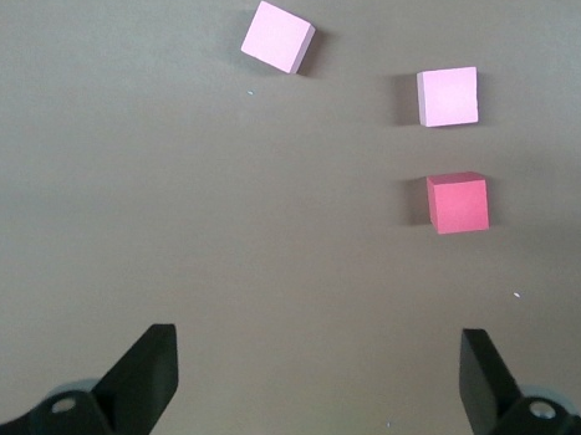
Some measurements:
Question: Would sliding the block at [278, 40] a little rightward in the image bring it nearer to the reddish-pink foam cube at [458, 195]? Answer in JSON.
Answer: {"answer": "yes"}

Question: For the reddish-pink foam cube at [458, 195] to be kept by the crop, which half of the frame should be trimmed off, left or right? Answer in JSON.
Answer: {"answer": "left"}

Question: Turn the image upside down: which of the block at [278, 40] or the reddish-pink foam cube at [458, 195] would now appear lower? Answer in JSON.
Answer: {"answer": "the block"}

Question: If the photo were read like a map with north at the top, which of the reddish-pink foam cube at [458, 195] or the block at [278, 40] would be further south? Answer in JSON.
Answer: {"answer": "the reddish-pink foam cube"}

